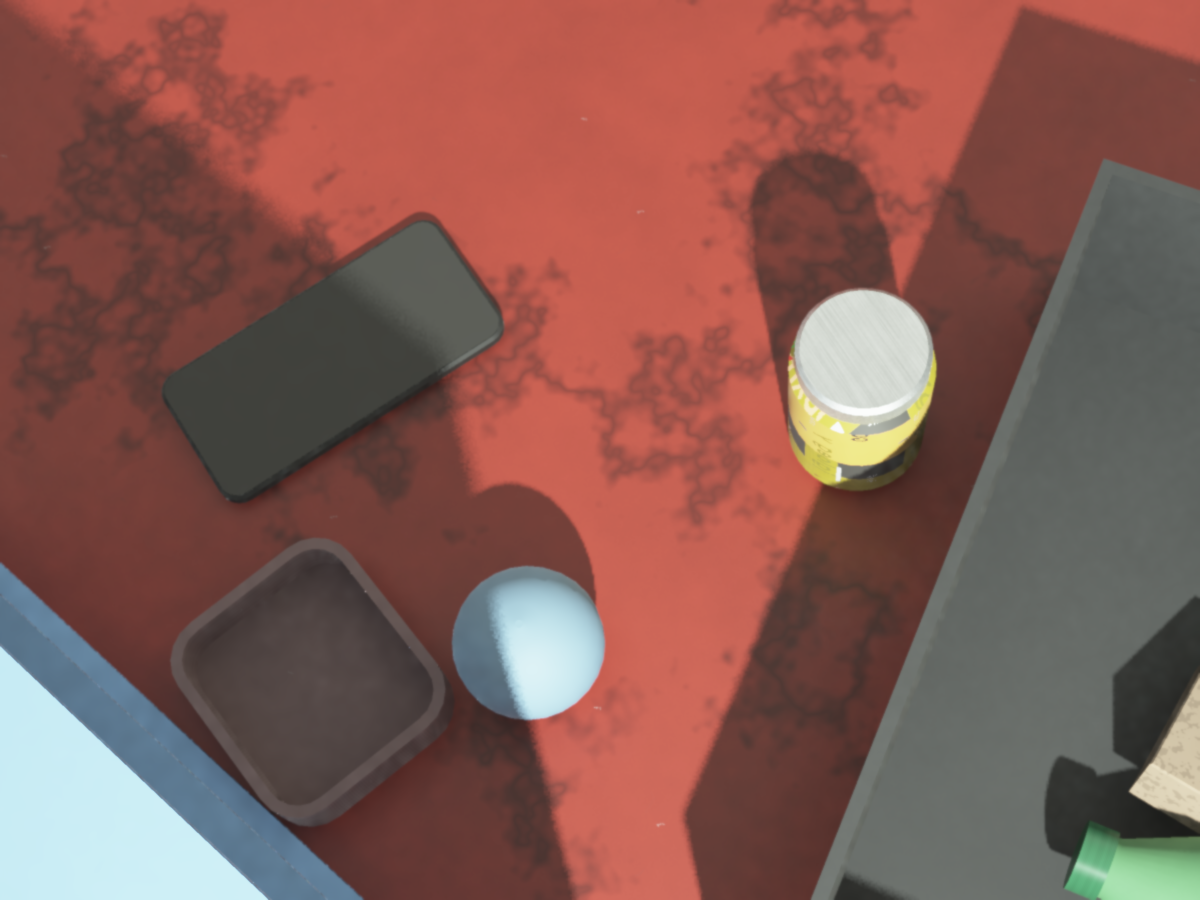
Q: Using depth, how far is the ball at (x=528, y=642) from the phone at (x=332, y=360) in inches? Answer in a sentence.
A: The vector from the ball at (x=528, y=642) to the phone at (x=332, y=360) has a length of 7.7 in.
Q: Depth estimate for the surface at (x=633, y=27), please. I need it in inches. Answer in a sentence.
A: From the viewpoint of this photo, the surface at (x=633, y=27) is 38.9 in away.
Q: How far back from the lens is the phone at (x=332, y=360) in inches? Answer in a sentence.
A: The phone at (x=332, y=360) sits 36.8 in from the camera.
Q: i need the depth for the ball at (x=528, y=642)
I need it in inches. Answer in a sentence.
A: The ball at (x=528, y=642) has a depth from the camera of 32.3 in.
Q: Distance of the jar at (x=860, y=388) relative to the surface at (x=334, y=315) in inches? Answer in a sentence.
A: In the real scene, the surface at (x=334, y=315) and the jar at (x=860, y=388) are separated by 10.8 in, point to point.
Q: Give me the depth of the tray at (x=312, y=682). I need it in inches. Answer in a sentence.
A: The estimated depth of the tray at (x=312, y=682) from the camera is 35.0 in.
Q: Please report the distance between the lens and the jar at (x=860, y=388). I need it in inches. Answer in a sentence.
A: Along the camera's viewing axis, the jar at (x=860, y=388) is 31.8 in out.
